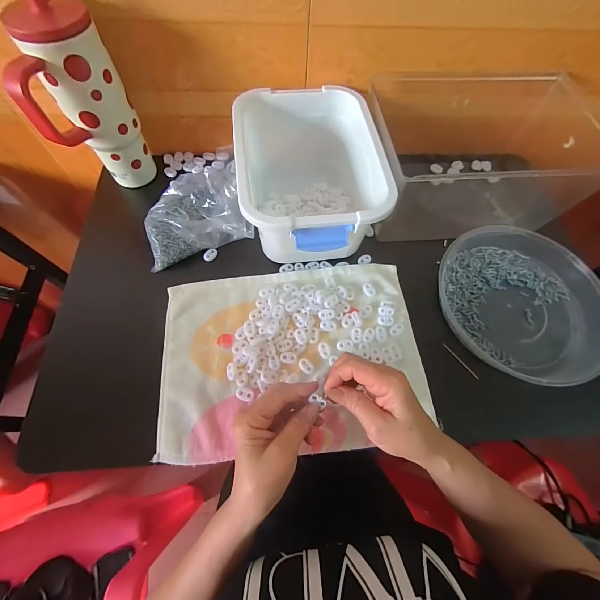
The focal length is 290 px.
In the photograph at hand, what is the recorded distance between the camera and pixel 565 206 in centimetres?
43.0

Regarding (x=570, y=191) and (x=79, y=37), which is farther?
(x=570, y=191)

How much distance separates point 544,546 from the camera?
279mm

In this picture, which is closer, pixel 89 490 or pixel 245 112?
pixel 245 112

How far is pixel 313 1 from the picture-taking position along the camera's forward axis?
35.8 centimetres

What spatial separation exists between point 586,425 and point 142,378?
132.2cm

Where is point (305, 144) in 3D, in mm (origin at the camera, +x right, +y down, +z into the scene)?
(9, -261, 486)

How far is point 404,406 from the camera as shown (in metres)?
0.261

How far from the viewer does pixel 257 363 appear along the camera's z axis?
369mm

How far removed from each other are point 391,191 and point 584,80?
17.11 inches

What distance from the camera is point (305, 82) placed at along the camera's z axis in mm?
440

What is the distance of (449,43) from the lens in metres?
0.401

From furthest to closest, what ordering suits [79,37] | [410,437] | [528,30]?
[528,30]
[79,37]
[410,437]

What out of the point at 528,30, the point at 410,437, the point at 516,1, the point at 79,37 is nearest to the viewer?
the point at 410,437

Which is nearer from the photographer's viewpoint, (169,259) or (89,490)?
(169,259)

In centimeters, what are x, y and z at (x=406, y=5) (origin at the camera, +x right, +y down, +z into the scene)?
(13.6, -37.6, 37.0)

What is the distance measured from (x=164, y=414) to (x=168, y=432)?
22 mm

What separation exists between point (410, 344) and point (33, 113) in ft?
1.757

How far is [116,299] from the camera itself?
0.461 metres

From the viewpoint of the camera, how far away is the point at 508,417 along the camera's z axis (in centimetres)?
104.8

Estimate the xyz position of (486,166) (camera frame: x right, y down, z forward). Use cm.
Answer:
(35.0, -25.0, 54.2)

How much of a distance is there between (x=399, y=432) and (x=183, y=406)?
246mm

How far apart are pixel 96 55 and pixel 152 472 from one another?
3.968 ft
